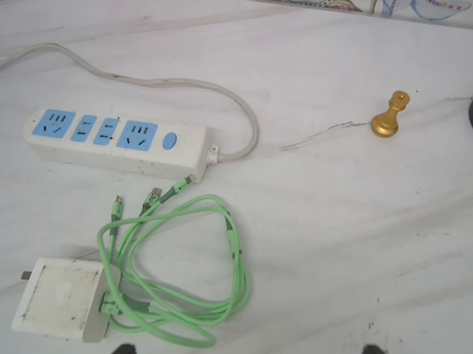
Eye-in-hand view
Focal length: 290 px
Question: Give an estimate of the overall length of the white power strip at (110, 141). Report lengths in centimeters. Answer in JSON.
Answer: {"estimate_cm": 20}

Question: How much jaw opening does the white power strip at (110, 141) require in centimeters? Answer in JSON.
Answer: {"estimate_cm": 5}

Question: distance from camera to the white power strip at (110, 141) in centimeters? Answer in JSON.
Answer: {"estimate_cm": 30}

